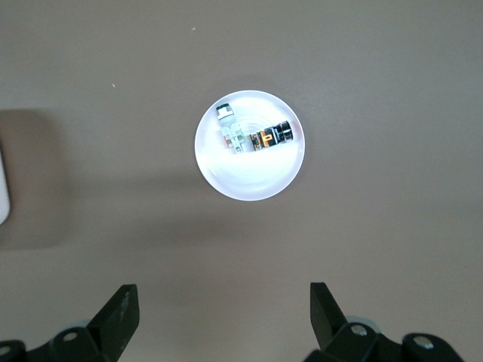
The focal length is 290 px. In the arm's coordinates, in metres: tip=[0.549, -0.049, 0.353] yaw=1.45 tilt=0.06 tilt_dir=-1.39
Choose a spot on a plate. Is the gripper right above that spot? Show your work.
Plate: at (252, 175)
Where the gripper would land: (246, 189)
Gap right in the picture ≈ 0.010 m
Gap up in the picture ≈ 0.024 m
Picture right, in the arm's axes = (cos(yaw), sin(yaw)) = (cos(1.45), sin(1.45)) = (0.121, 0.993)
Picture up, in the arm's axes = (-sin(yaw), cos(yaw)) = (-0.993, 0.121)
Move = gap right * picture right + gap up * picture up = 0.010 * (0.121, 0.993) + 0.024 * (-0.993, 0.121) = (-0.023, 0.013) m
Goal = tip + move = (0.549, -0.049) + (-0.023, 0.013) = (0.526, -0.036) m
Distance to move = sqrt((-0.023)^2 + 0.013^2) = 0.026 m
Lined up (within 0.02 m)? 0.026 >= 0.02, so no
